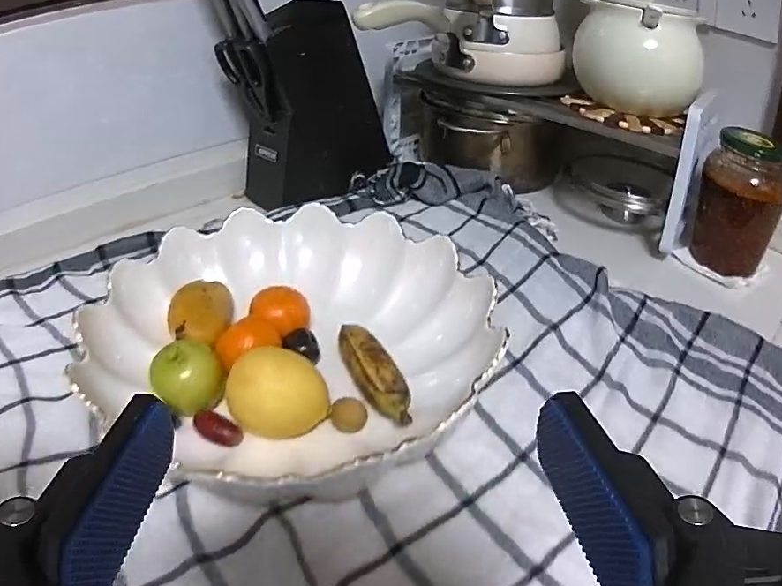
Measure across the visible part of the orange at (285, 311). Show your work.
Actual span ≈ 4.4 cm
Edge pixels: (258, 292), (307, 326)
Apparent span = √((307 - 258)² + (326 - 292)²) = 60 px
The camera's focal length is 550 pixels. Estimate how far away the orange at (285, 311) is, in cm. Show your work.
Depth = focal length × actual span / apparent span = 550 × 4.4 / 60 = 40.3 cm
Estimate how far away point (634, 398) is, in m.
0.35
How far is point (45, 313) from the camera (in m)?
0.44
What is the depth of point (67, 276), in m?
0.49
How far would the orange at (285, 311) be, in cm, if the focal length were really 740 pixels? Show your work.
Depth = focal length × actual span / apparent span = 740 × 4.4 / 60 = 54.3 cm
